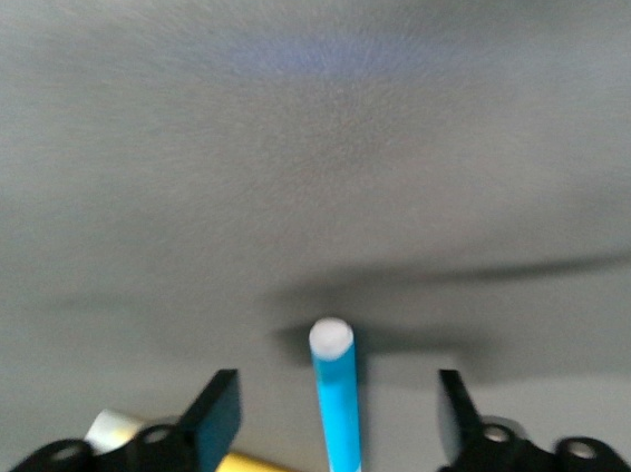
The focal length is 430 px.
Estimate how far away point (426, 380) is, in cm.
16.2
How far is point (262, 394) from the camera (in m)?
0.18
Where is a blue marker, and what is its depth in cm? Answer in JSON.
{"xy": [330, 334], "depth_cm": 14.5}
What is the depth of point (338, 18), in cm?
9.2
